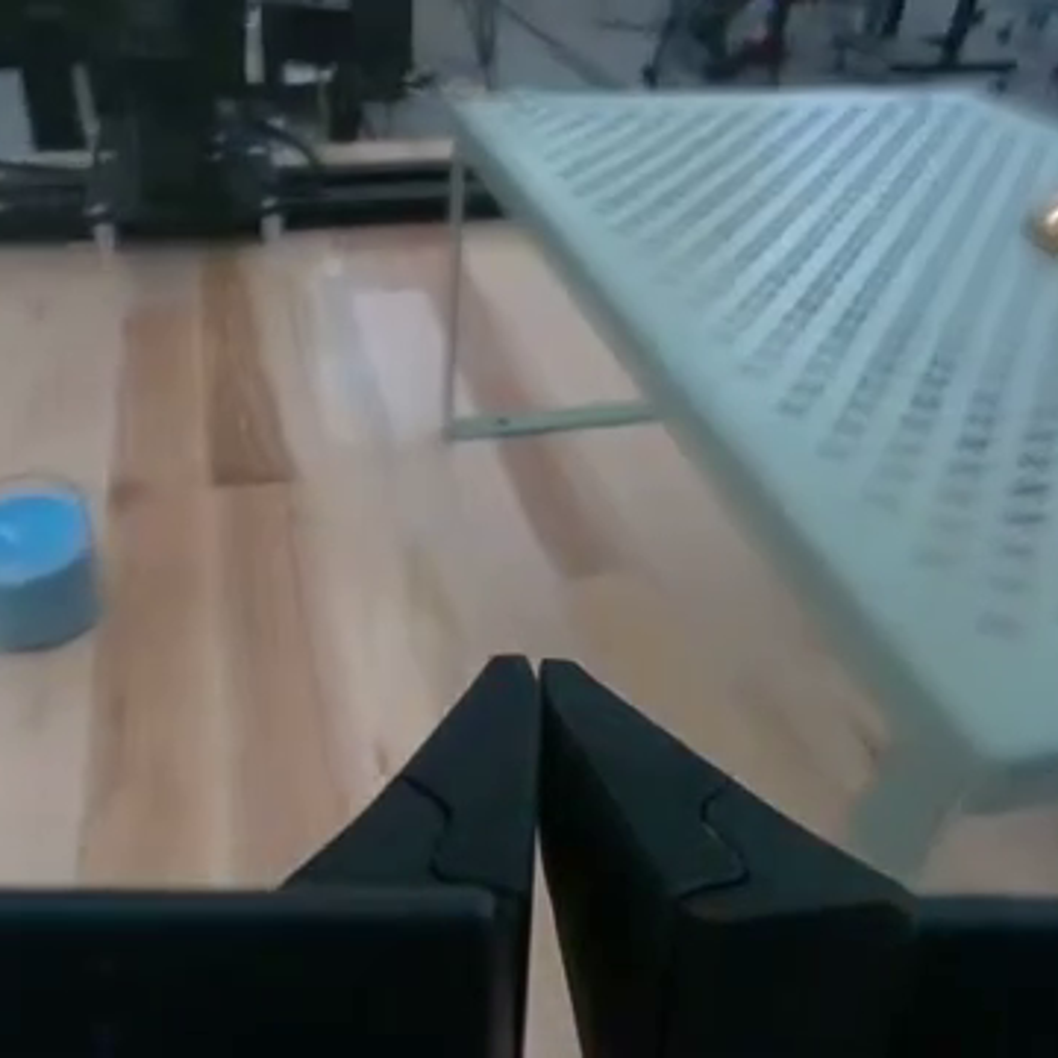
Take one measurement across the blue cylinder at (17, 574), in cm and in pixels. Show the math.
Physical span: about 6.2 cm
Endpoints: (13, 483), (21, 651)
Apparent span = sqrt((21 - 13)^2 + (651 - 483)^2) = 168 px
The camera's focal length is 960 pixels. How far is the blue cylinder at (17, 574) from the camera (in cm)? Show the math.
Distance from the camera = focal length * physical span / apparent span = 960 * 6.2 / 168 = 35.4 cm
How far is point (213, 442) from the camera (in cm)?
44.2
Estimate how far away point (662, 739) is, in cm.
8.2
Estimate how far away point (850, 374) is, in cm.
20.4
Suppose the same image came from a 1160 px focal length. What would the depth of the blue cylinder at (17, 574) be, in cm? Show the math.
Distance from the camera = focal length * physical span / apparent span = 1160 * 6.2 / 168 = 42.8 cm
